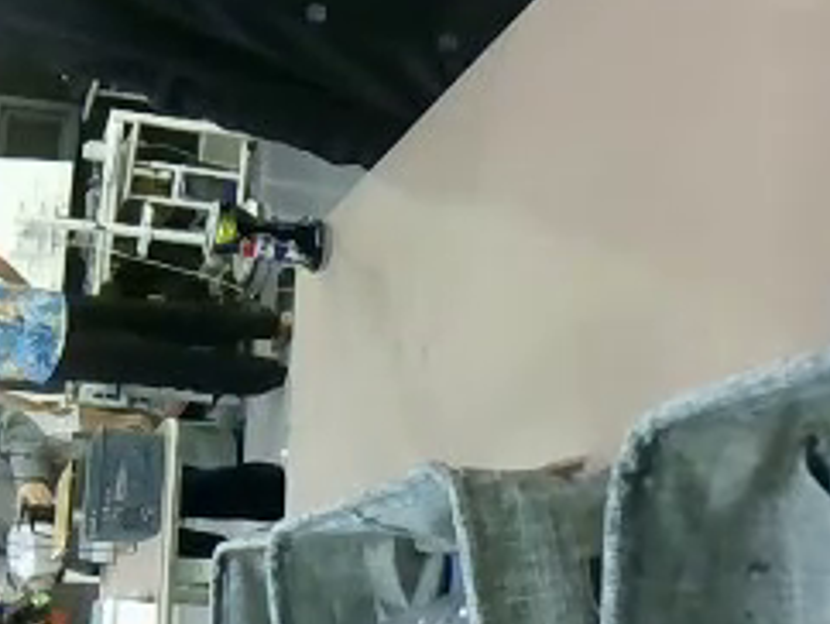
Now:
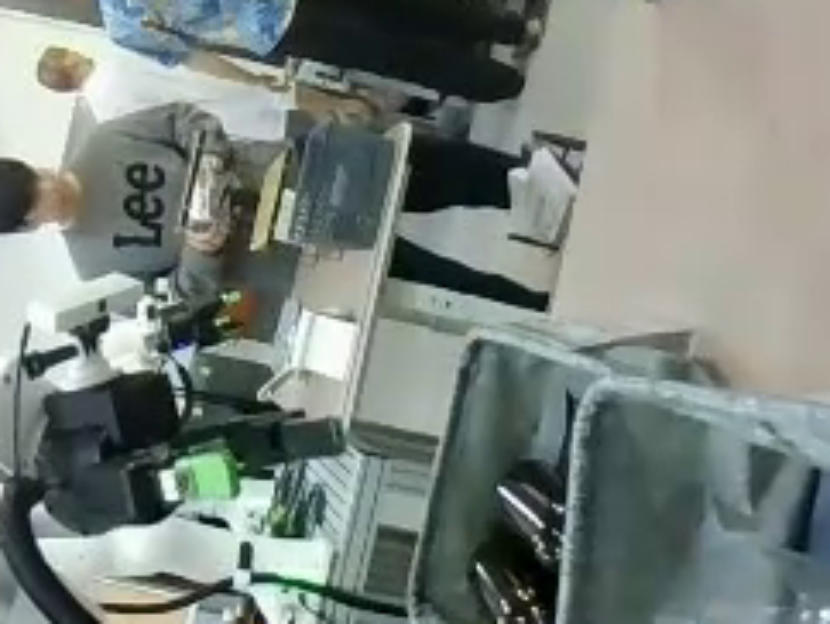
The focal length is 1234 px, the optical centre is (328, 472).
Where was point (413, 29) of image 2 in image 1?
[177, 338]
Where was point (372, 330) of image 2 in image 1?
[171, 608]
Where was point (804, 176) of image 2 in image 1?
[417, 371]
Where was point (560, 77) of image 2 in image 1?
[315, 360]
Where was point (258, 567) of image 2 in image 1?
out of view
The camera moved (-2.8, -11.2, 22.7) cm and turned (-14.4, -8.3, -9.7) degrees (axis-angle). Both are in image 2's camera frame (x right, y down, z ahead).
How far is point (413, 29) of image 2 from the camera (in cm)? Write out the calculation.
Match in image 1: (177, 338)
Lens distortion: too large to triangulate
Depth by eye ≈ 419.5 cm
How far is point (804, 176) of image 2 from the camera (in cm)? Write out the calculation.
Match in image 1: (417, 371)
Lens distortion: too large to triangulate
Depth by eye ≈ 59.8 cm
